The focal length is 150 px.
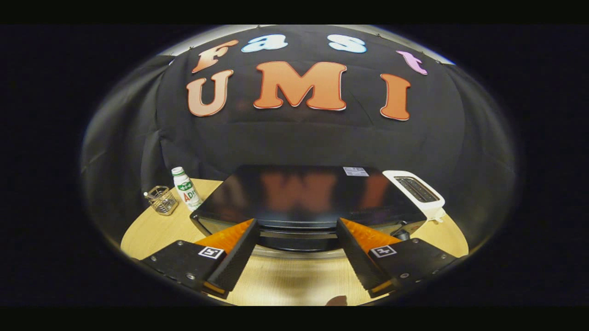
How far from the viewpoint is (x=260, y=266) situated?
26.5 centimetres

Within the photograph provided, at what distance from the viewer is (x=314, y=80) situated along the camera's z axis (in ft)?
1.605

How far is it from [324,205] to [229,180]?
19.9 cm

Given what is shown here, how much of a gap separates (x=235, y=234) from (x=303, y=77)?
24.50 inches

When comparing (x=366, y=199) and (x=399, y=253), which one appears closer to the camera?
(x=399, y=253)

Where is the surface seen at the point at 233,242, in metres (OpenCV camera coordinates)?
(-0.051, 0.065, 0.100)

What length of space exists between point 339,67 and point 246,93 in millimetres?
406

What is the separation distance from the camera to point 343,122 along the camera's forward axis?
576mm

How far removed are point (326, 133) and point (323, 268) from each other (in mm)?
553

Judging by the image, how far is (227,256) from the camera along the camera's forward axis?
0.076 meters

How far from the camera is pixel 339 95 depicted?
51.6 centimetres

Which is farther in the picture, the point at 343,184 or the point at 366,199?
the point at 343,184

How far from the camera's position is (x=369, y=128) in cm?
57.6

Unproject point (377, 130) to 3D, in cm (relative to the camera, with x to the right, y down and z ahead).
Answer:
(35.4, -20.9, 57.9)

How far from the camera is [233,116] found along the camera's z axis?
58.0 centimetres

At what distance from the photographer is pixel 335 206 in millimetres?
217

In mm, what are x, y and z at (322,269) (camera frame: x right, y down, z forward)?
(55, 249, 261)

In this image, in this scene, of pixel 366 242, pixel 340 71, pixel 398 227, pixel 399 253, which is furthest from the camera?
pixel 340 71

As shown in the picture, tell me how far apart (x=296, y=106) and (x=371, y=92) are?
1.099ft

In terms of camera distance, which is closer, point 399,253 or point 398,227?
point 399,253

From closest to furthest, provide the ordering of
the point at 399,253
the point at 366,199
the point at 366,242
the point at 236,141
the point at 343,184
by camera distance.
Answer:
the point at 399,253
the point at 366,242
the point at 366,199
the point at 343,184
the point at 236,141

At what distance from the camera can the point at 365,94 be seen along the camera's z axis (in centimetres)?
50.5

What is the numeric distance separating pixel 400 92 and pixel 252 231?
2.584 ft
